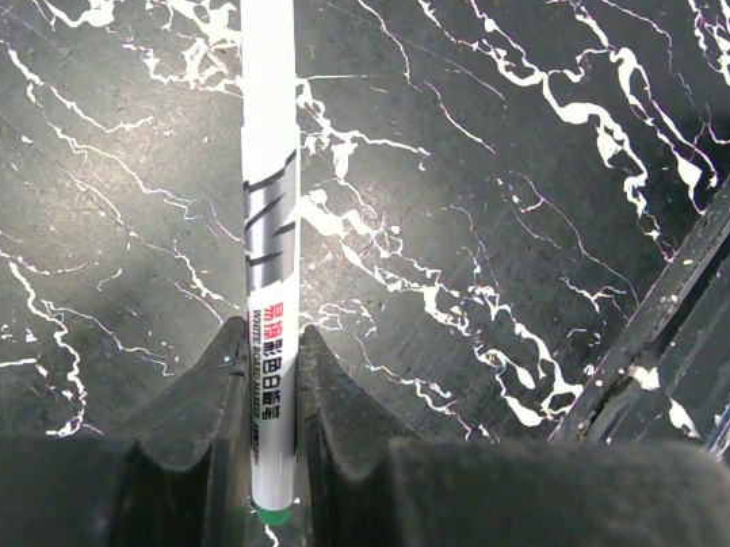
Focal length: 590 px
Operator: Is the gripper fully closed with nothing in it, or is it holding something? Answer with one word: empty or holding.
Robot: Holding
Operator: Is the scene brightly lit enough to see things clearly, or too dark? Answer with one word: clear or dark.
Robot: Clear
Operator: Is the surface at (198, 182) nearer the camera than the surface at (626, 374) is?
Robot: yes
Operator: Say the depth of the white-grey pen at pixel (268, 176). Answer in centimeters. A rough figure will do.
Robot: around 9 cm
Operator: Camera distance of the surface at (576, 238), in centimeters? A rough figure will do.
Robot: around 34 cm
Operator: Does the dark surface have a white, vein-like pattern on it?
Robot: Yes, the dark surface is covered in white, marble-like veins.
